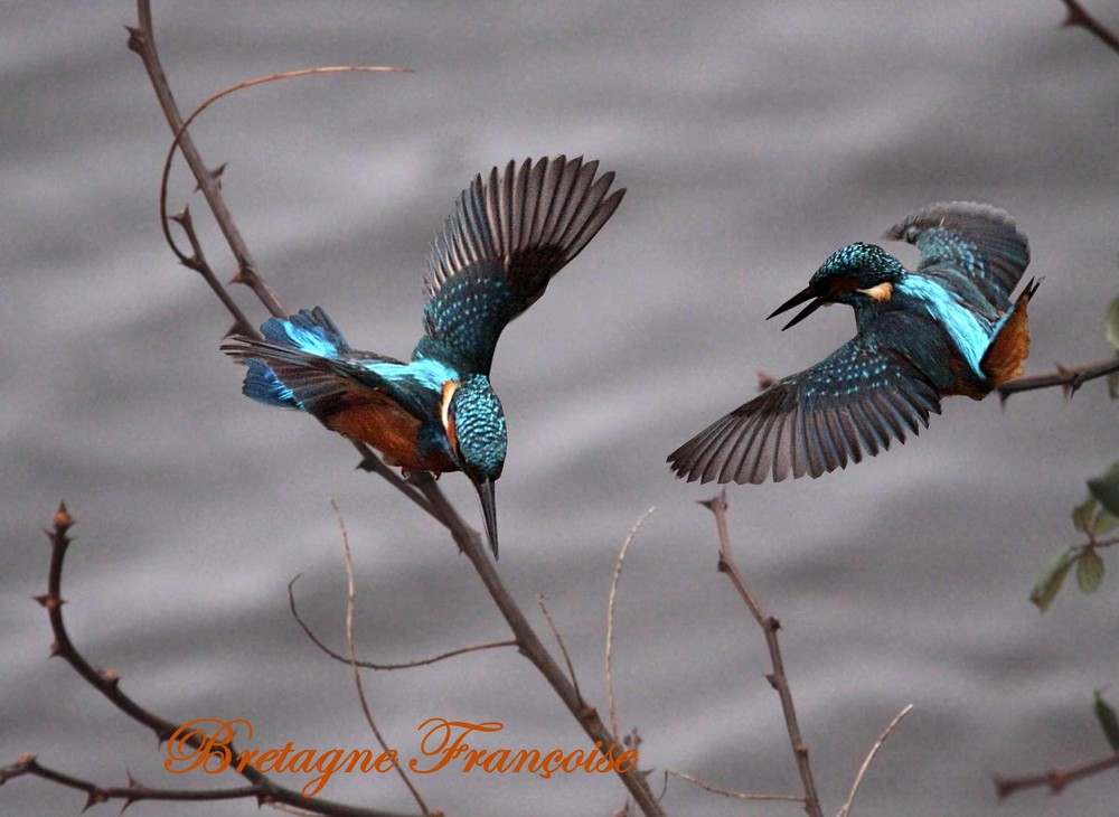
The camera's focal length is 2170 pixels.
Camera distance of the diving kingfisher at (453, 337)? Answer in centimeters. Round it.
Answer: 98
